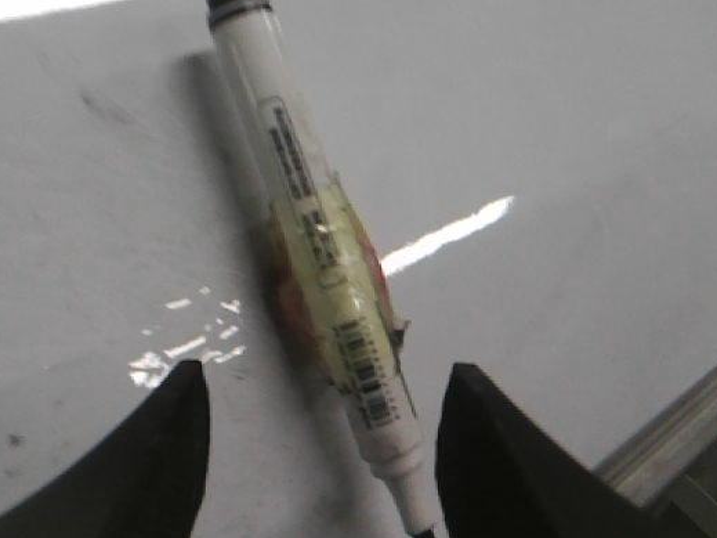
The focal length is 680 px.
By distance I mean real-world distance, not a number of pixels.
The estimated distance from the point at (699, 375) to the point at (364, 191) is fifteen centimetres.
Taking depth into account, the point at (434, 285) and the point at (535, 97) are seven centimetres apart.
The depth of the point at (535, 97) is twenty-one centimetres.
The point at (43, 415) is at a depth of twelve centimetres.
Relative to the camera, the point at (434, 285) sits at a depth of eighteen centimetres.
